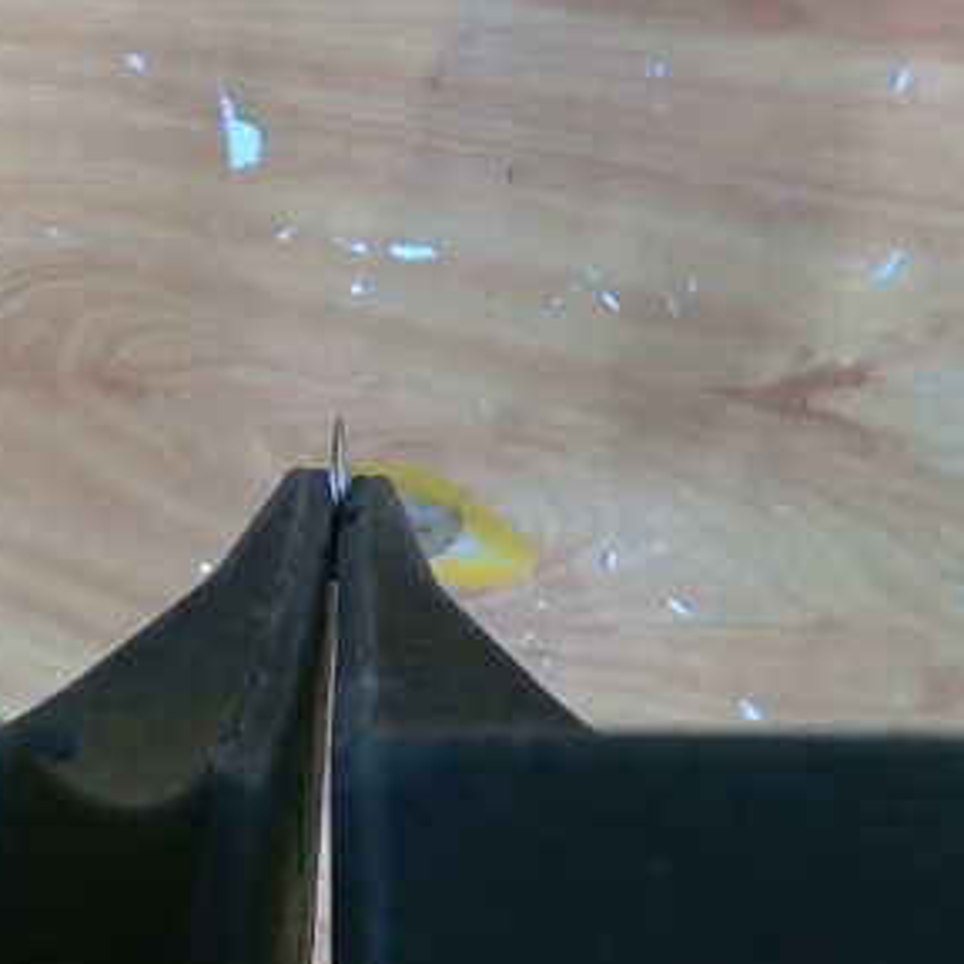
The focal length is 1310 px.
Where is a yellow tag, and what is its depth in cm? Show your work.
Pixel: (476, 553)
Edge pixels: (390, 469), (506, 585)
Size in pixels = √((506 − 390)² + (585 − 469)²) = 164 px
Actual size ≈ 3.0 cm
Distance from the camera = focal length × actual size / size in pixels = 1310 × 3.0 / 164 = 24.0 cm
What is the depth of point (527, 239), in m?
0.234
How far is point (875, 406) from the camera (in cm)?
21.3
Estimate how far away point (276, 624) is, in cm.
9.8
